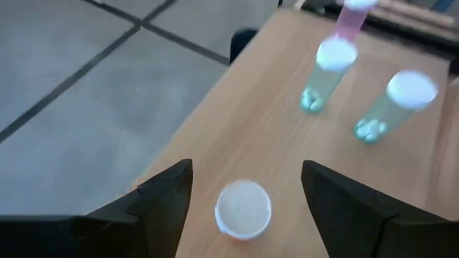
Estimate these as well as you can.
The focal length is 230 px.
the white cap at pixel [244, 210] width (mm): 26
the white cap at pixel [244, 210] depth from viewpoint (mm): 108
